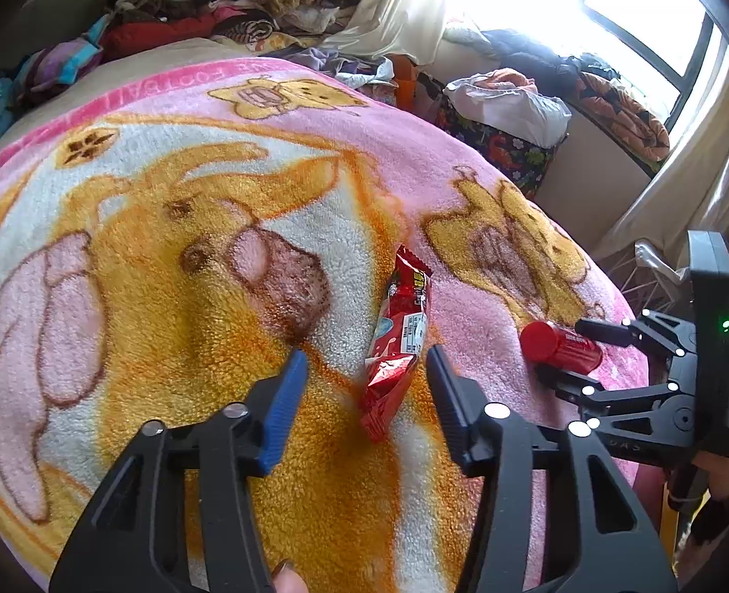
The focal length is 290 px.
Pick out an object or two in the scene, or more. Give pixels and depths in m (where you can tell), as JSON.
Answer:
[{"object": "white wire basket", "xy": [648, 278]}, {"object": "floral bag", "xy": [510, 155], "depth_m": 0.864}, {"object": "window", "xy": [648, 26]}, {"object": "white plastic bag", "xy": [510, 104], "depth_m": 0.742}, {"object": "crumpled red snack wrapper", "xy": [397, 335], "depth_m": 0.131}]

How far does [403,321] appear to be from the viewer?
13.9 centimetres

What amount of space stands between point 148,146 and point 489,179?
362 mm

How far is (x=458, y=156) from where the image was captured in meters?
0.30

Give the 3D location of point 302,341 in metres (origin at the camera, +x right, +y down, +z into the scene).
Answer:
(-0.027, 0.020, 0.126)

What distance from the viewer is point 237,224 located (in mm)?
165

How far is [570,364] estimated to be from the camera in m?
0.16

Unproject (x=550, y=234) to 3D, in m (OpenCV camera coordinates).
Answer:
(0.208, -0.067, 0.273)

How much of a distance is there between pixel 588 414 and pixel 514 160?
1.02m

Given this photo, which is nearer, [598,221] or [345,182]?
[345,182]

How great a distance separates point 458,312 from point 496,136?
971 millimetres

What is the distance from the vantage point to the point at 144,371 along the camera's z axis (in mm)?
102

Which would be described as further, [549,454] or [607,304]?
[607,304]

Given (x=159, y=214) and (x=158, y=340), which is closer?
(x=158, y=340)

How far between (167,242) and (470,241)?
0.22m

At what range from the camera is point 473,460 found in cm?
6.4

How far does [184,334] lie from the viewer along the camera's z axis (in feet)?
0.38

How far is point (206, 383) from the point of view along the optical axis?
103 millimetres
